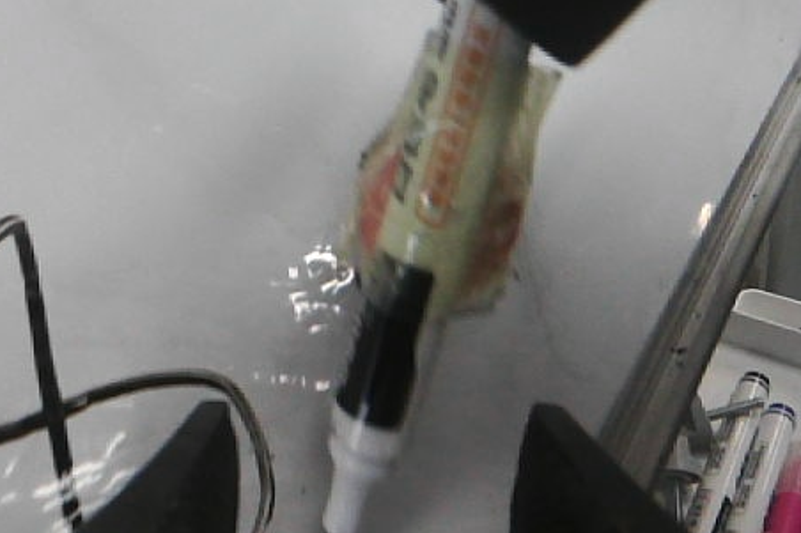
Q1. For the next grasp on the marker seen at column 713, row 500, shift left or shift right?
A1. right

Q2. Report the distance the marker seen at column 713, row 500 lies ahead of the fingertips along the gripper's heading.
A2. 23.6 centimetres

